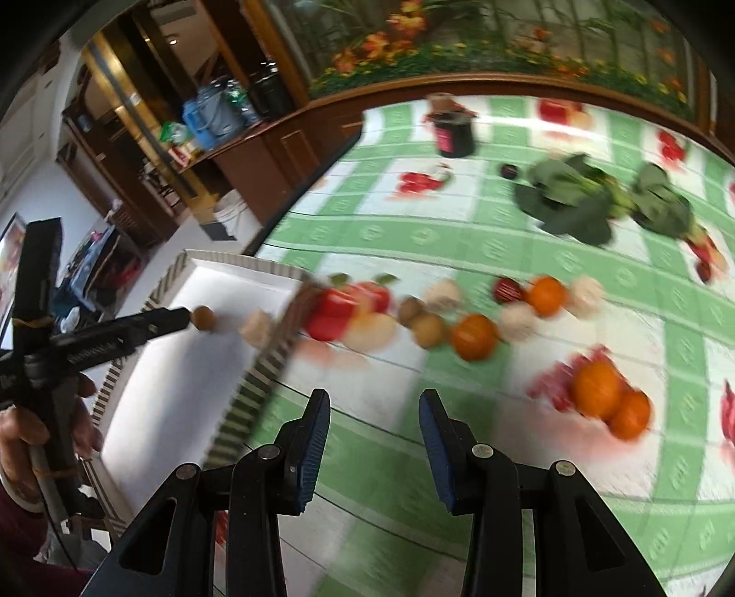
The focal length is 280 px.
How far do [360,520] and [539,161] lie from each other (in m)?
0.432

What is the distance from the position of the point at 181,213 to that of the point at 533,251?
4286 mm

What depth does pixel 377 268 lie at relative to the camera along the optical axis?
10.04 inches

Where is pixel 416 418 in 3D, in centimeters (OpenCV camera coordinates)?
(3.0, 6.0, 17.6)

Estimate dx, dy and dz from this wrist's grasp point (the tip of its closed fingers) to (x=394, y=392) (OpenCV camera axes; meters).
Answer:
(0.016, 0.009, 0.061)

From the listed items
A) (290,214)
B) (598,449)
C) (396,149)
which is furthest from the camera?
(396,149)

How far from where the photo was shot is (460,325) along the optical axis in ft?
0.560

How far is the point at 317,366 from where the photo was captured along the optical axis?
0.221 metres

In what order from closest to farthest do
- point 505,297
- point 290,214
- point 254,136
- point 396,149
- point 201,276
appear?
1. point 505,297
2. point 201,276
3. point 290,214
4. point 396,149
5. point 254,136

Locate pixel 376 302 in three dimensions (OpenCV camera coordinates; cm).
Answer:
(0.6, -2.0, 23.5)

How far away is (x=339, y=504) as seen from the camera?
0.159 meters

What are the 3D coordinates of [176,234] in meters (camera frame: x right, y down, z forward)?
(-2.312, -1.097, 2.688)

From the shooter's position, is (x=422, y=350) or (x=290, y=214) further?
(x=290, y=214)

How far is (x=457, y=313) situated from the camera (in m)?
0.205

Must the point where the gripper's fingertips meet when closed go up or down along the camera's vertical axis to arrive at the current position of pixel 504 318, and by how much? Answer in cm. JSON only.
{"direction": "up", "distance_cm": 4.2}

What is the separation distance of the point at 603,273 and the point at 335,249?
0.860 feet

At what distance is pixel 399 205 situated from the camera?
297mm

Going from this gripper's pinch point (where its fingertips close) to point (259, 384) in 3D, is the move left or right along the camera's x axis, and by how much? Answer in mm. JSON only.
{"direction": "left", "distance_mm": 86}

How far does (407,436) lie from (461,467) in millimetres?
106

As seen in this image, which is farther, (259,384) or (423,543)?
(259,384)

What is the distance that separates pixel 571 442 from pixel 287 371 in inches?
8.62

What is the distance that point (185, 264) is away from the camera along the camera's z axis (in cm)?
31.9

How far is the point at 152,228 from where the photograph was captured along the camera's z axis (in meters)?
2.558

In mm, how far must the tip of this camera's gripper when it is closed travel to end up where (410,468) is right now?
65

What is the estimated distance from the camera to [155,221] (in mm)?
2560

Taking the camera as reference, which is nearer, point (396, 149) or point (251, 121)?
point (396, 149)

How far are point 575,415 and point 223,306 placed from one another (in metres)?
0.335
